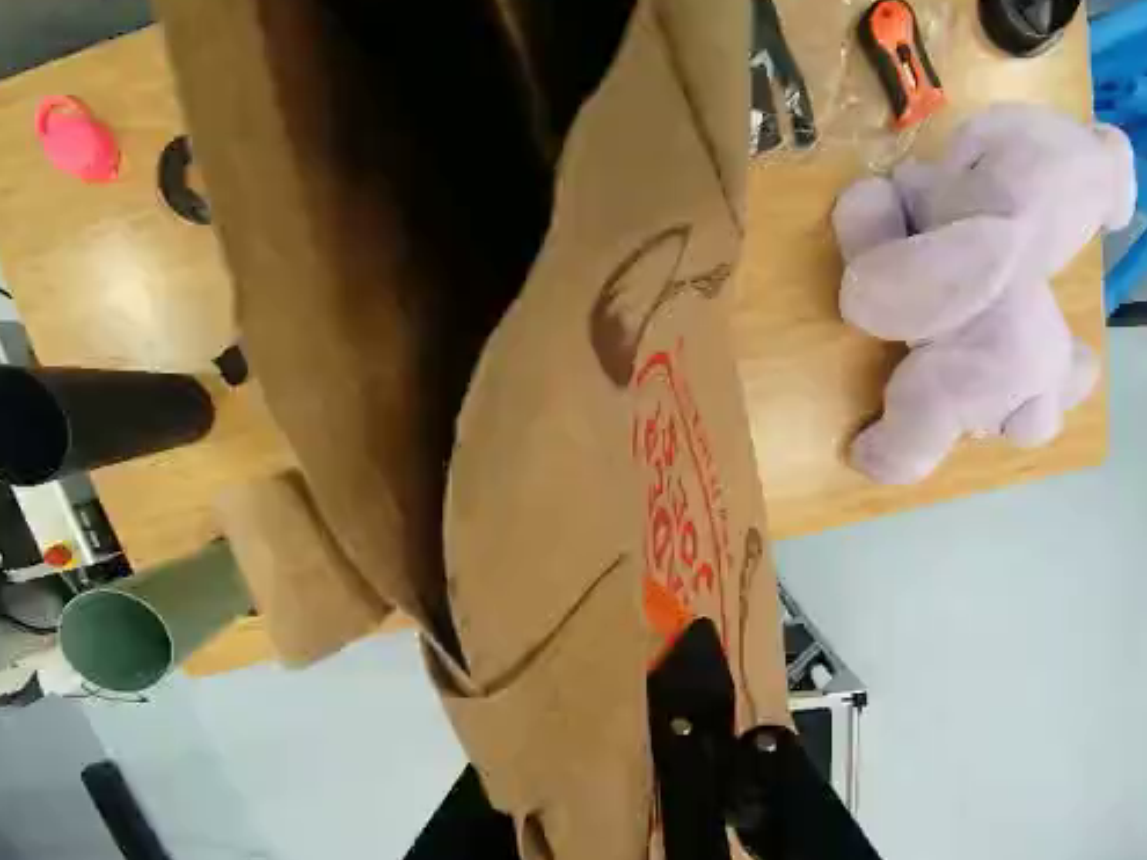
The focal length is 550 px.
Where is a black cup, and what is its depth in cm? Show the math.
Position in the image: (33, 425)
Edge pixels: (83, 369), (83, 469)
Span in the image = 469 - 369 = 100 px
True span ≈ 7.7 cm
Depth = focal length * true span / span in the image = 550 * 7.7 / 100 = 42.4 cm
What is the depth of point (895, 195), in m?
0.489
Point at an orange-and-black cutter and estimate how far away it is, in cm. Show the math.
Position in the image: (888, 33)
Edge pixels: (876, 2), (925, 117)
Span in the image = sqrt((925 - 876)^2 + (117 - 2)^2) = 125 px
True span ≈ 10.5 cm
Depth = focal length * true span / span in the image = 550 * 10.5 / 125 = 46.2 cm
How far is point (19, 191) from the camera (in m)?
0.489
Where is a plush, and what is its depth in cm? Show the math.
Position in the image: (955, 242)
Edge pixels: (977, 113), (999, 432)
Span in the image = sqrt((999 - 977)^2 + (432 - 113)^2) = 320 px
True span ≈ 24.6 cm
Depth = focal length * true span / span in the image = 550 * 24.6 / 320 = 42.3 cm
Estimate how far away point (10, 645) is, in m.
0.767
